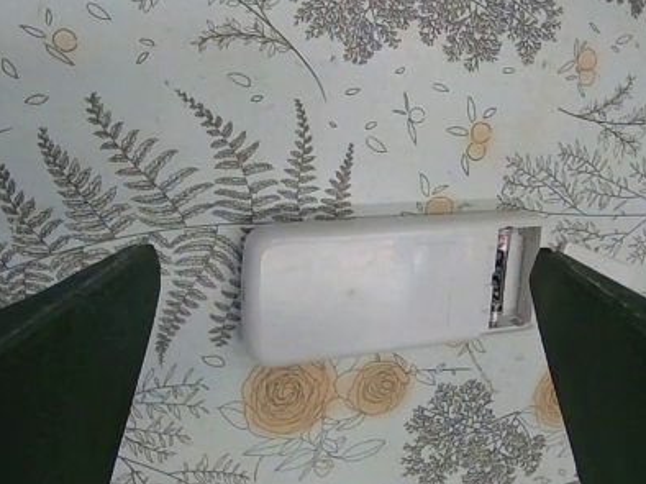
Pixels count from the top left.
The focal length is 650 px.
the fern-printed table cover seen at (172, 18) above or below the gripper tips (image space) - above
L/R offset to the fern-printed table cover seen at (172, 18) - left: 6.0 cm
